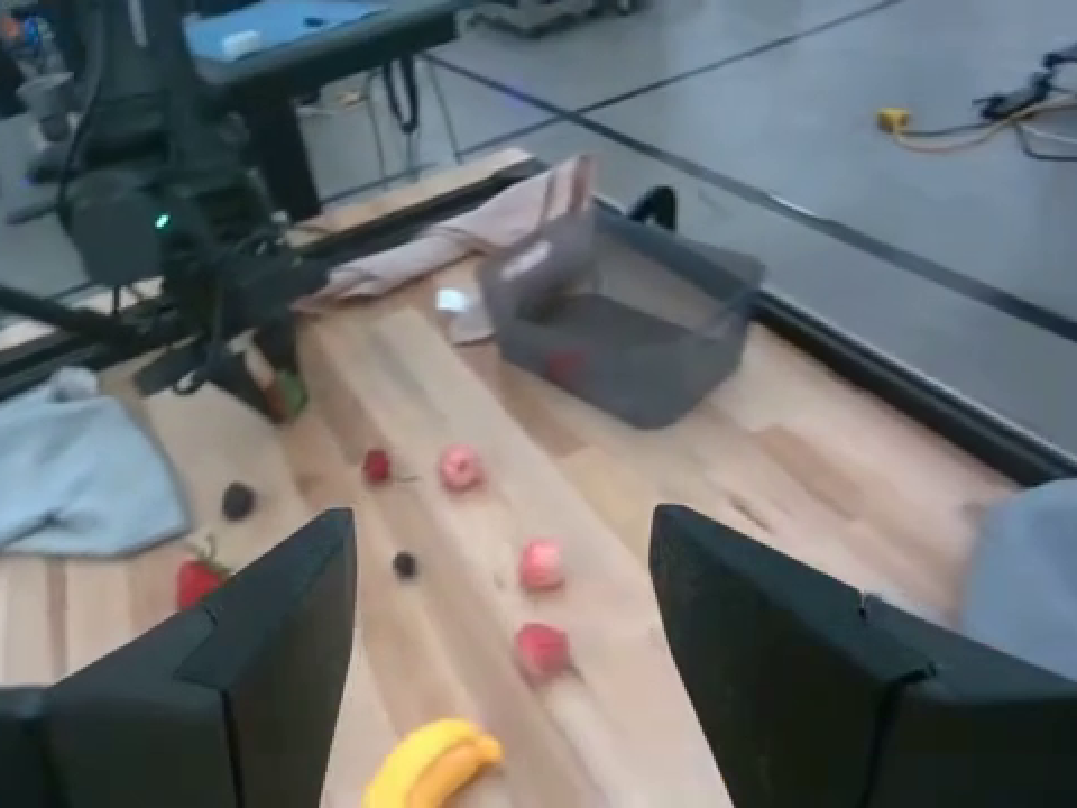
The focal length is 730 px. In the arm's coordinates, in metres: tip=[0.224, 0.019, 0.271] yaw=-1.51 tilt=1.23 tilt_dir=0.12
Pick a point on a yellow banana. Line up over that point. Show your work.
Yellow banana: at (445, 753)
Going straight down, the gripper lands: below the picture
Offset right in the picture ≈ -0.049 m
Offset up in the picture ≈ 0.092 m
Picture right, in the arm's axes = (cos(yaw), sin(yaw)) = (cos(-1.51), sin(-1.51)) = (0.061, -0.998)
Picture up, in the arm's axes = (-sin(yaw), cos(yaw)) = (0.998, 0.061)
Move = offset right × picture right + offset up × picture up = -0.049 × (0.061, -0.998) + 0.092 × (0.998, 0.061) = (0.089, 0.055) m
New position = tip + move = (0.224, 0.019) + (0.089, 0.055) = (0.313, 0.074) m
Distance to move = √(0.089² + 0.055²) = 0.105 m
Lined up to begin with (within 0.02 m)? 0.105 ≥ 0.02, so no
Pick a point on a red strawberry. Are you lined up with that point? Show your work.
Red strawberry: at (546, 658)
Going straight down, the gripper lands: below the picture
Offset right in the picture ≈ 0.005 m
Offset up in the picture ≈ 0.144 m
Picture right, in the arm's axes = (cos(yaw), sin(yaw)) = (cos(-1.51), sin(-1.51)) = (0.061, -0.998)
Picture up, in the arm's axes = (-sin(yaw), cos(yaw)) = (0.998, 0.061)
Move = offset right × picture right + offset up × picture up = 0.005 × (0.061, -0.998) + 0.144 × (0.998, 0.061) = (0.144, 0.004) m
New position = tip + move = (0.224, 0.019) + (0.144, 0.004) = (0.368, 0.023) m
Distance to move = √(0.144² + 0.004²) = 0.144 m
Lined up (within 0.02 m)? 0.144 ≥ 0.02, so no
